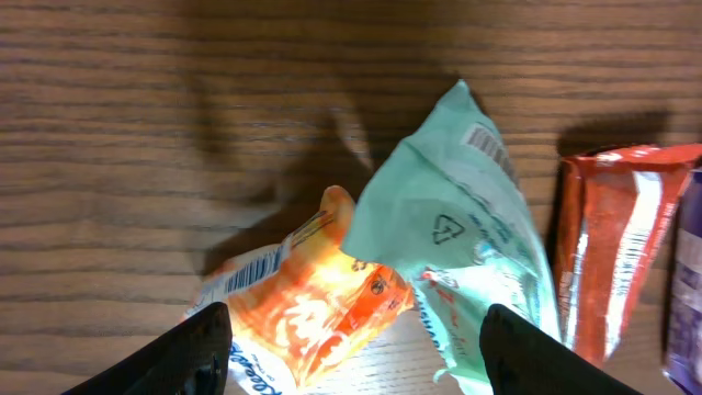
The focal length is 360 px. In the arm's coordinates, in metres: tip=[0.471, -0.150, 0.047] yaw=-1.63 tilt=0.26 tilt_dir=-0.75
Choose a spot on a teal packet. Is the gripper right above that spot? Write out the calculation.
Teal packet: pixel (442, 225)
Where the gripper would land: (341, 295)
Error right in the image: about 0.023 m
Error up in the image: about 0.027 m
Image right, in the arm's axes = (cos(yaw), sin(yaw)) = (cos(-1.63), sin(-1.63)) = (-0.059, -0.998)
Image up, in the arm's axes = (-sin(yaw), cos(yaw)) = (0.998, -0.059)
Move = error right * image right + error up * image up = 0.023 * (-0.059, -0.998) + 0.027 * (0.998, -0.059) = (0.026, -0.025) m
Goal = tip + move = (0.471, -0.150) + (0.026, -0.025) = (0.497, -0.175) m
Distance to move = sqrt(0.026^2 + (-0.025)^2) = 0.036 m
Lined up (within 0.02 m)? 0.036 >= 0.02, so no
